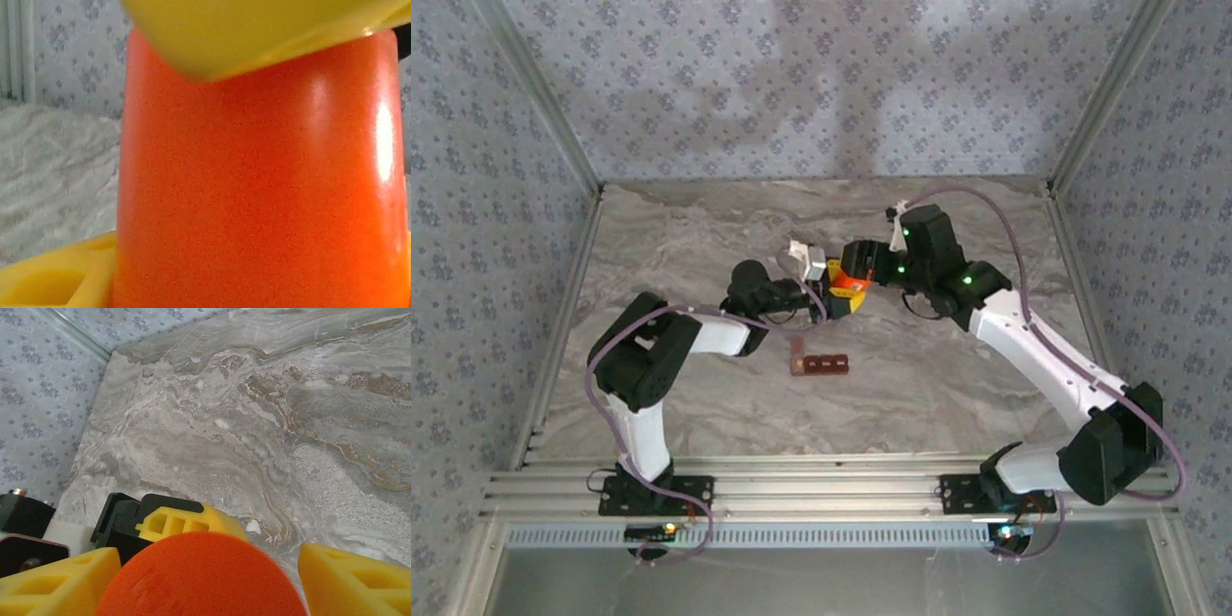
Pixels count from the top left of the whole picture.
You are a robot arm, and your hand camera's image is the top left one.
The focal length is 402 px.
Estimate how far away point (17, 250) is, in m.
0.351
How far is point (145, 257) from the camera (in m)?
0.057
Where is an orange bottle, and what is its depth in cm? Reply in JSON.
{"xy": [261, 191], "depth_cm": 5.4}
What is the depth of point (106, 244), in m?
0.076
